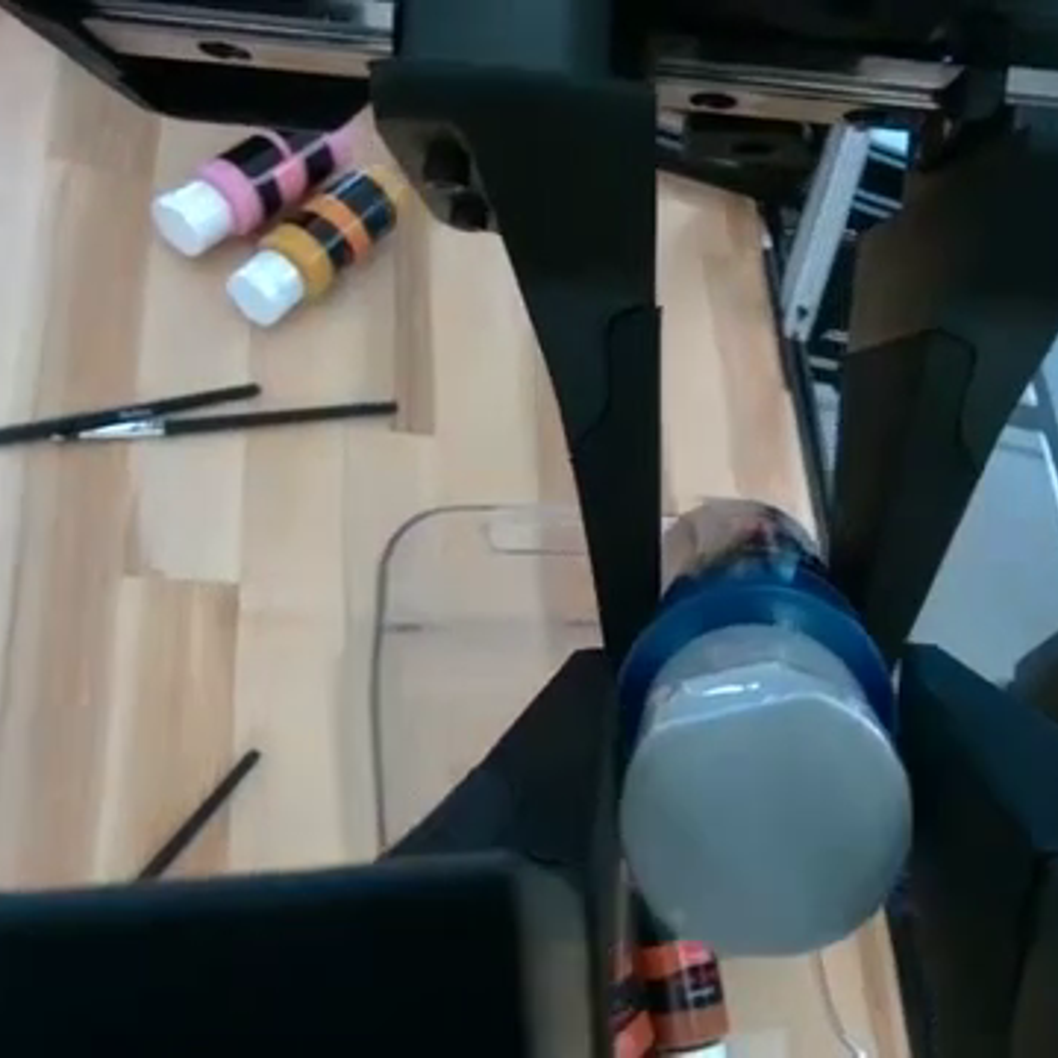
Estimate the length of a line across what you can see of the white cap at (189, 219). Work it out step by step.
Real size ≈ 3.2 cm
Endpoints: (160, 234), (226, 201)
Size in the image = √((226 − 160)² + (234 − 201)²) = 74 px
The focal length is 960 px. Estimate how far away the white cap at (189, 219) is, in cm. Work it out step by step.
Distance from the camera = focal length × real size / size in the image = 960 × 3.2 / 74 = 41.5 cm
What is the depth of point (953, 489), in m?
0.117
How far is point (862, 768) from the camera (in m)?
0.084
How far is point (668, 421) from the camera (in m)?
0.542
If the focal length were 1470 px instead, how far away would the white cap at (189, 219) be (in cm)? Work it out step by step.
Distance from the camera = focal length × real size / size in the image = 1470 × 3.2 / 74 = 63.6 cm
